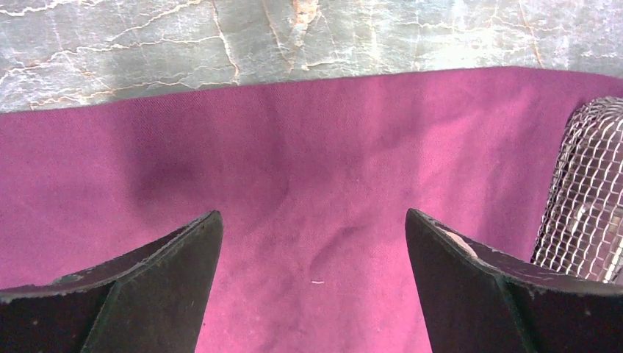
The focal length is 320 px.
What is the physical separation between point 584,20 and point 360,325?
9.15 inches

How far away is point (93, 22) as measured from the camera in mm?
126

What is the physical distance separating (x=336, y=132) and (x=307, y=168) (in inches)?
0.95

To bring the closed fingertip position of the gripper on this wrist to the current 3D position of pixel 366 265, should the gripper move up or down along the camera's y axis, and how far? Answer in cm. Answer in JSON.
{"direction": "down", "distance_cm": 3.4}

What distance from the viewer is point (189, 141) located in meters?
0.15

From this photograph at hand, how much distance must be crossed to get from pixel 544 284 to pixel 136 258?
0.10 m

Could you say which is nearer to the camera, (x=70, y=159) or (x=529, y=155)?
(x=70, y=159)

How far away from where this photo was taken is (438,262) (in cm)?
10.8

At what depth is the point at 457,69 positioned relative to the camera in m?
0.17

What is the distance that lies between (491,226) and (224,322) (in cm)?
17.8

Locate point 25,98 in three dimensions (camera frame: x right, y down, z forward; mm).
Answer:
(-117, -31, 126)

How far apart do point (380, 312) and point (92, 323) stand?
17.7 centimetres

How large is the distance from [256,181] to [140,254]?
0.242ft

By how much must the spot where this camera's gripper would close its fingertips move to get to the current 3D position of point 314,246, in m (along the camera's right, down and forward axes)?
(0.001, 0.020, 0.030)

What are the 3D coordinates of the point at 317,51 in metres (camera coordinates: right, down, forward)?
(0.000, -0.060, 0.152)

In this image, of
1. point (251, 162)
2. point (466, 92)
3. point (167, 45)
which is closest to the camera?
point (167, 45)

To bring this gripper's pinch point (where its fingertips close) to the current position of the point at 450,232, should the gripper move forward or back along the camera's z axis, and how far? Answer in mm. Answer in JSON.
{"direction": "back", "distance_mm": 36}

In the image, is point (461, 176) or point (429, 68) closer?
point (429, 68)

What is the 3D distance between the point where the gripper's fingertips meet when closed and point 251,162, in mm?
40

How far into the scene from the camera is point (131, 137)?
0.458ft

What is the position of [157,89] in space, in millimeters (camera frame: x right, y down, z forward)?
(-70, -39, 138)

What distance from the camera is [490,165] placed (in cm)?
19.7

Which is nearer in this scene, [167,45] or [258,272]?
[167,45]

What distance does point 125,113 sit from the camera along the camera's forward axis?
0.14 metres

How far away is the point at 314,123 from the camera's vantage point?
0.526 feet

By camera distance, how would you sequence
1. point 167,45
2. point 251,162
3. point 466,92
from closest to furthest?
point 167,45 < point 251,162 < point 466,92

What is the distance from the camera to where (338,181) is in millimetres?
172
